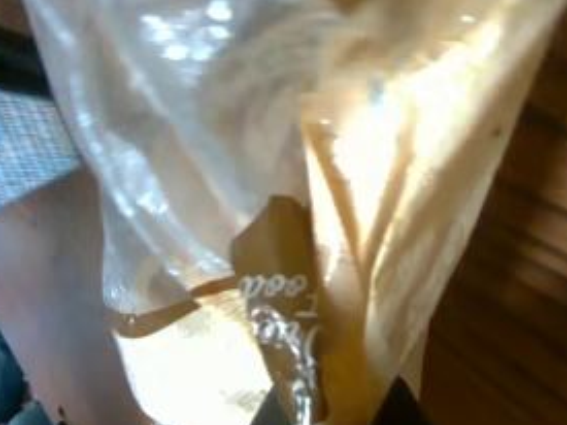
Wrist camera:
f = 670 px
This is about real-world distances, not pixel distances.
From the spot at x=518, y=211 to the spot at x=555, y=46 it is 25 millimeters.
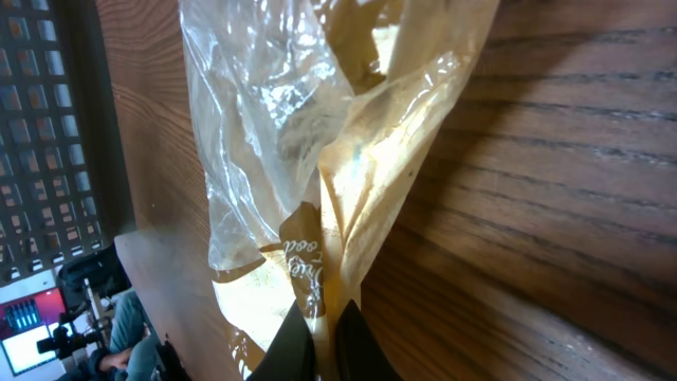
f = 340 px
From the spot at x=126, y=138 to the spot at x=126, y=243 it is 280 millimeters.
